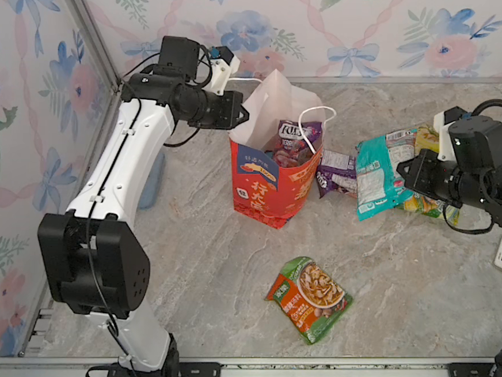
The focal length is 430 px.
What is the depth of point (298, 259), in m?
0.899
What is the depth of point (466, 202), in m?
0.599
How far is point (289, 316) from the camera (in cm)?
81.7
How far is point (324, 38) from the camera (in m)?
1.170
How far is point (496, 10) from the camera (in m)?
1.093
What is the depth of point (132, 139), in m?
0.532
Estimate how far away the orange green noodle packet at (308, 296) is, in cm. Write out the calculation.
True span ~ 11.6 cm
Endpoints: (287, 316), (329, 275)
Apparent span = sqrt((329 - 287)**2 + (316 - 275)**2) = 59 px
Distance = focal length * true span / apparent span = 430 * 11.6 / 59 = 84.5 cm
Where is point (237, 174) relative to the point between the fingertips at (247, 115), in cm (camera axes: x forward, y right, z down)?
-0.7, -1.8, 11.4
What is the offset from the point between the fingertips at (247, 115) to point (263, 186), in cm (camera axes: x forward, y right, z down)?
-0.4, 3.2, 13.8
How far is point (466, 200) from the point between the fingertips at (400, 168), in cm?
16.8
